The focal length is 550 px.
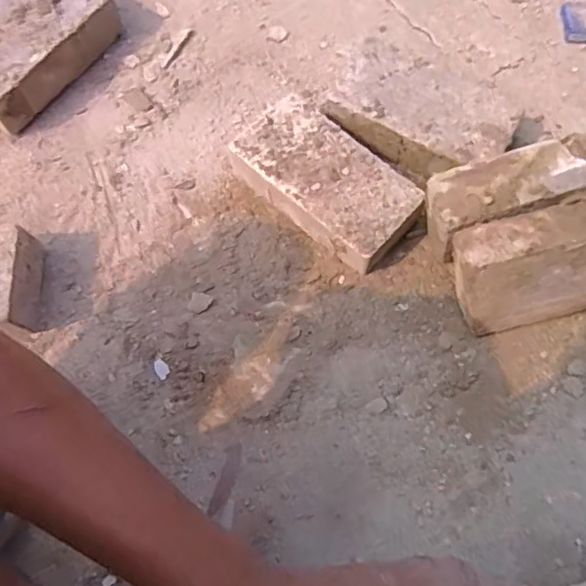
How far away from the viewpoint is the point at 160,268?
2.101ft

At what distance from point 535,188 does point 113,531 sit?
1.551 feet

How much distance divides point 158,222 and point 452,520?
45.0cm

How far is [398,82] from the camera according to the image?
64.2cm

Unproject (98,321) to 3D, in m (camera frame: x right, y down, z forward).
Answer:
(-0.216, 0.032, 0.619)

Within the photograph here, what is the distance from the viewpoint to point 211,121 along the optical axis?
0.704 meters

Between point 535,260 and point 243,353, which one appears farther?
point 243,353

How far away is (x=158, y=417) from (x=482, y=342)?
352 millimetres

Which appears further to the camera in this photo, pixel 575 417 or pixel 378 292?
pixel 378 292

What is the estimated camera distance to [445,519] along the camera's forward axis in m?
0.492

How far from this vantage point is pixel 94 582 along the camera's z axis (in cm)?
51.1

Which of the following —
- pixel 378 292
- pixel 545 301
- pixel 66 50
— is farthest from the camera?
pixel 66 50

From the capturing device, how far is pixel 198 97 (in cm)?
71.5

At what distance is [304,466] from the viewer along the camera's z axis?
54.4 cm

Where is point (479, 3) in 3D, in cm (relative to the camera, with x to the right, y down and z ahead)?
(25.7, -39.9, 75.7)

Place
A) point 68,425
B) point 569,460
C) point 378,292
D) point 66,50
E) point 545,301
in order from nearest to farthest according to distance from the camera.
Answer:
point 68,425 → point 569,460 → point 545,301 → point 378,292 → point 66,50

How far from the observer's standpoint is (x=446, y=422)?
1.795 ft

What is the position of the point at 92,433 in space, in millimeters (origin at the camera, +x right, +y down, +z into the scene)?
(-97, 69, 270)

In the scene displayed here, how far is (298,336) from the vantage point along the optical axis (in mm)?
602

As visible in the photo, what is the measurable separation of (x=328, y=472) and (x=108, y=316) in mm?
296

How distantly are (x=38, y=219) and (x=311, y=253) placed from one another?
325 millimetres

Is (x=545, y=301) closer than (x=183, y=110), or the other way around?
(x=545, y=301)

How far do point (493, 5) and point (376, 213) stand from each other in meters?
0.393
